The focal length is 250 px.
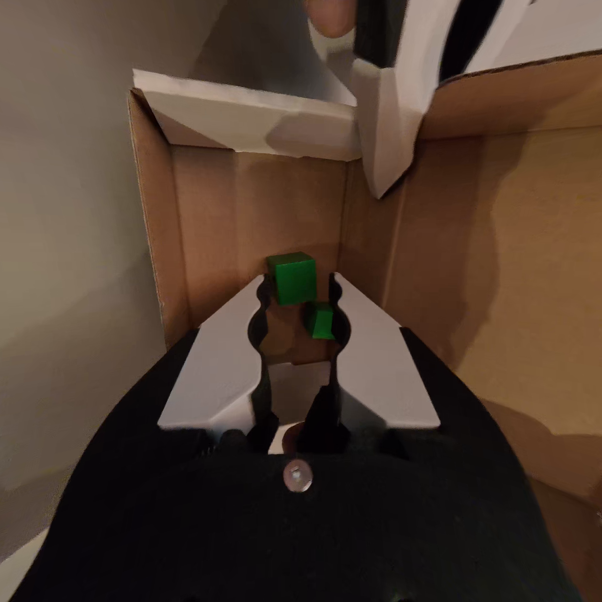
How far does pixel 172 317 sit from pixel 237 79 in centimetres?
12.2

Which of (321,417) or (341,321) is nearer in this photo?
(341,321)

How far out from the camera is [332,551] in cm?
4.1

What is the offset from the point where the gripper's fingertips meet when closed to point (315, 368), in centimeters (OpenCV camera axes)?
(1.2, 7.0, 5.3)

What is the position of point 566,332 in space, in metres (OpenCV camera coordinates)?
(0.101, 0.012, 0.096)

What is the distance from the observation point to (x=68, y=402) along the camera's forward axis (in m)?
0.160

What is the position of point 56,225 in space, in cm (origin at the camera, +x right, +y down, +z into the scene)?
(-12.2, -3.8, 12.7)

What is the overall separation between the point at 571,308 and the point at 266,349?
15.9 cm

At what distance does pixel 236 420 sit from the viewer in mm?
67

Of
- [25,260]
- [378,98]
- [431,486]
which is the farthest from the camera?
[25,260]

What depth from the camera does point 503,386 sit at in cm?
11.5

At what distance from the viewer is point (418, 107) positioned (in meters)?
0.084

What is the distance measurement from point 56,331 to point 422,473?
0.619ft

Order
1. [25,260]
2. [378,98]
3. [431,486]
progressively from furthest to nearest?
[25,260] → [378,98] → [431,486]

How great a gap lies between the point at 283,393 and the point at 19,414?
0.542 feet

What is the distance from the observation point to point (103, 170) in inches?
4.89

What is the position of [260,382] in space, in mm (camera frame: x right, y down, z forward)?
(-12, 24, 72)

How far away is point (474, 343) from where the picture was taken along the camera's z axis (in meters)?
0.117

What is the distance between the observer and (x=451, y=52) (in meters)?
0.088

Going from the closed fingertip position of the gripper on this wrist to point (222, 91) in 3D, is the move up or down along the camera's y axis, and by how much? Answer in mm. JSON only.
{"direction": "up", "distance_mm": 55}

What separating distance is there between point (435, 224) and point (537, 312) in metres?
0.053

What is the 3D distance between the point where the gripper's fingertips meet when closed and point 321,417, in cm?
11.4

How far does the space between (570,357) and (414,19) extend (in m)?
0.124

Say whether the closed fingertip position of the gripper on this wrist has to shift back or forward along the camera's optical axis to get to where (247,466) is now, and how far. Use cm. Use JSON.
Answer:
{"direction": "back", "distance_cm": 10.2}

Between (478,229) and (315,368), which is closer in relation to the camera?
(478,229)

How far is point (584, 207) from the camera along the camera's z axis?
0.084m
